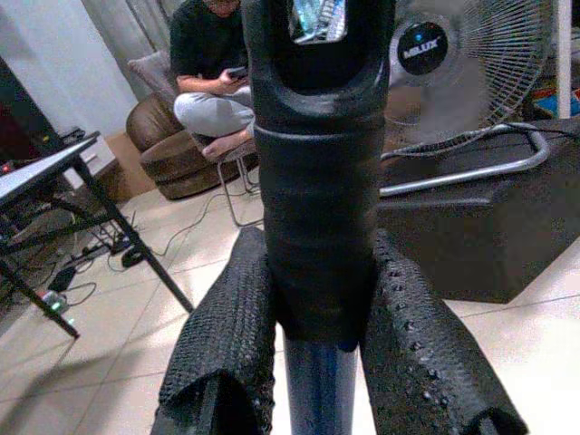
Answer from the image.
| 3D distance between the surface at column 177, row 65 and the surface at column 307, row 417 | 1539 millimetres. |
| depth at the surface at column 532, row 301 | 850 millimetres. |
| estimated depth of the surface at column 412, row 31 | 723 millimetres. |
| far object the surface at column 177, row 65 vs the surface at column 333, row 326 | The surface at column 177, row 65. |
